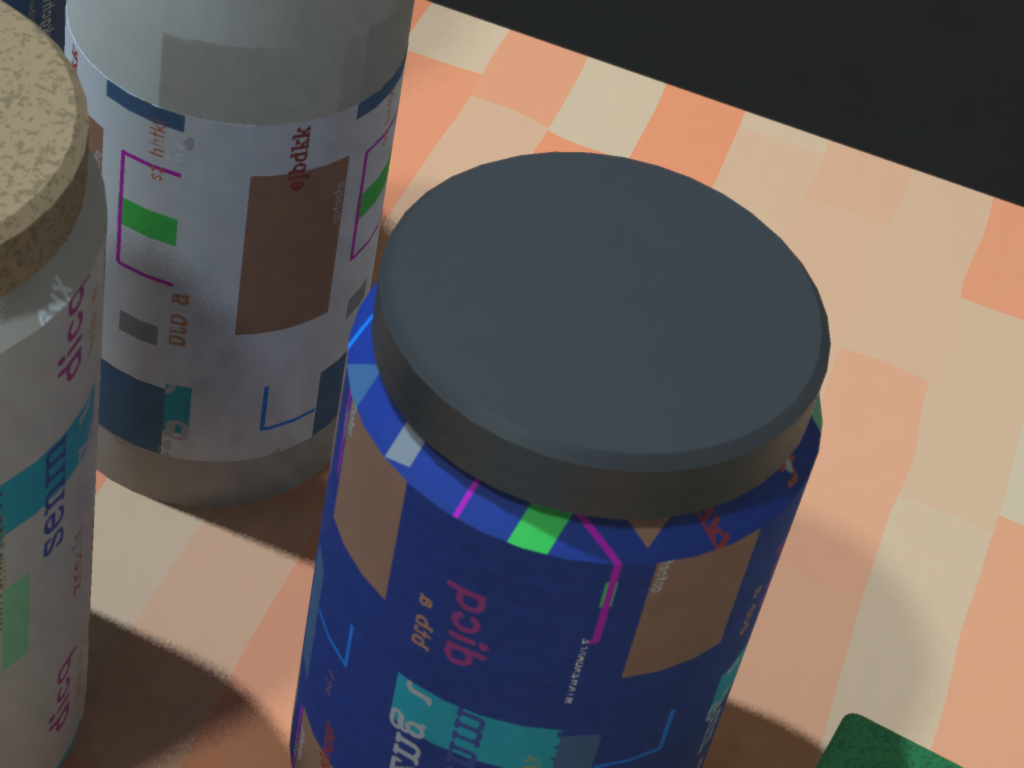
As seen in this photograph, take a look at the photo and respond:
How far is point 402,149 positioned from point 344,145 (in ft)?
0.52

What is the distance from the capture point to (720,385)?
0.36 meters

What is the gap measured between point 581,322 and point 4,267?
9.1cm

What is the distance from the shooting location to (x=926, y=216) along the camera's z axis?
617 mm

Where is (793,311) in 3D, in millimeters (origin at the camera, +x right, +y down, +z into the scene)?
(46, -12, 378)

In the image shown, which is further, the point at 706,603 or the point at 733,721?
the point at 733,721

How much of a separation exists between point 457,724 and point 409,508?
4.7 cm

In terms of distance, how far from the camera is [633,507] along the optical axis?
35.6 centimetres

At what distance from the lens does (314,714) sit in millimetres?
429

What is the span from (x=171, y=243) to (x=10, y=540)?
0.09m

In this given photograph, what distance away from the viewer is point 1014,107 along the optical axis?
76.54 inches

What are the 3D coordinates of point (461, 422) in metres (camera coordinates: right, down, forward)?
(-0.008, 0.006, 0.354)

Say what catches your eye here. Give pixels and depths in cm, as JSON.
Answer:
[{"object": "jar", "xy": [558, 473], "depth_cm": 35.1}]

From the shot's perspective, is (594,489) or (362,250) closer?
(594,489)

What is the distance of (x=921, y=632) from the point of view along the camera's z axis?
51.3 cm

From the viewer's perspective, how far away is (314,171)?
44.4 centimetres

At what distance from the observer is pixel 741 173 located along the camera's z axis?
24.30 inches

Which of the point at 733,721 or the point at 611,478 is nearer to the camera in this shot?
the point at 611,478
